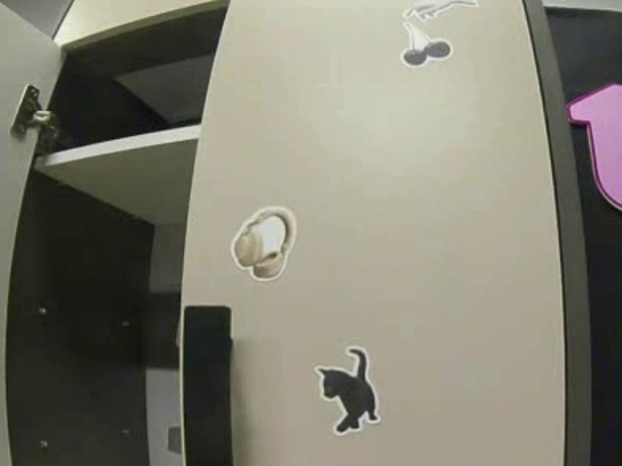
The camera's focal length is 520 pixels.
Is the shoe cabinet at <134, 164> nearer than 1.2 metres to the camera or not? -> yes
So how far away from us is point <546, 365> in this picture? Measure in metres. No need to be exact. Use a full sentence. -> Point <546, 365> is at a depth of 0.26 metres.
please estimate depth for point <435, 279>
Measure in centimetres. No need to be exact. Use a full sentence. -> The camera sees point <435, 279> at a depth of 30 centimetres.
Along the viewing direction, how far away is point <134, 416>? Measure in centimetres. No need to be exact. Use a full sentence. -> The distance from the camera to point <134, 416> is 66 centimetres.
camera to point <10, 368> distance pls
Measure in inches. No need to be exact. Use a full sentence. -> The distance from the camera to point <10, 368> is 17 inches.
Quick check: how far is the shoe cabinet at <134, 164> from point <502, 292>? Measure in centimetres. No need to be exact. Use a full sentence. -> The actual distance between the shoe cabinet at <134, 164> and point <502, 292> is close to 39 centimetres.
